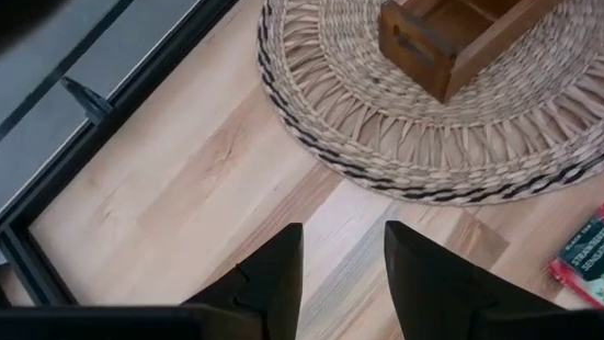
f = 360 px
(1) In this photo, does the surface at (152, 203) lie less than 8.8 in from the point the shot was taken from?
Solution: no
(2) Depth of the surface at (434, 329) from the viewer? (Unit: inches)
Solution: around 2.8 in
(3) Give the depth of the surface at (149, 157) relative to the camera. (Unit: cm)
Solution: around 36.3 cm
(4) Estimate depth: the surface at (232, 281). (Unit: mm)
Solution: around 69 mm
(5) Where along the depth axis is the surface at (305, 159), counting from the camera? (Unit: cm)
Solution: around 32.0 cm
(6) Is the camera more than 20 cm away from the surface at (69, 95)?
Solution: yes
